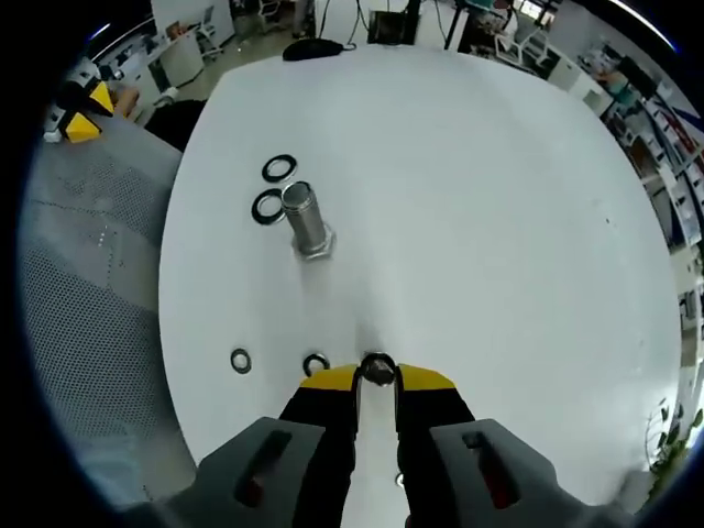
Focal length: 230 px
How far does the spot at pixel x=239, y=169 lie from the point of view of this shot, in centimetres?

about 20.0 cm

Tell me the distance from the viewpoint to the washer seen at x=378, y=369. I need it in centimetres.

about 12.3 cm

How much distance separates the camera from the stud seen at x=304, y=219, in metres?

about 0.125 m

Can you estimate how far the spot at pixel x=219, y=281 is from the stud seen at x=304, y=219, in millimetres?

about 103 mm

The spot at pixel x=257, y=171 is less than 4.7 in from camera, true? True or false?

false

